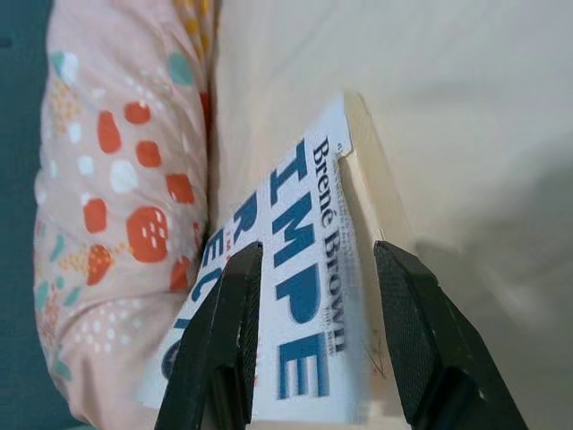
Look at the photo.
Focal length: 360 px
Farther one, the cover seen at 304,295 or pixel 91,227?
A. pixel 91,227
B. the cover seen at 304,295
A. pixel 91,227
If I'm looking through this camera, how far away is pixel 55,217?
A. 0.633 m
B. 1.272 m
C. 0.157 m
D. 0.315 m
D. 0.315 m
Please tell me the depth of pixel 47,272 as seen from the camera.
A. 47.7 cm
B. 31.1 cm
B. 31.1 cm
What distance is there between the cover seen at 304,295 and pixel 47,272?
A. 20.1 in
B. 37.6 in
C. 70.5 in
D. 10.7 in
D. 10.7 in
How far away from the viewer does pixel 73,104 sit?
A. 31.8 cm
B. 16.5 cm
A. 31.8 cm
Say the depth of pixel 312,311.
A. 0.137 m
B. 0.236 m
A. 0.137 m
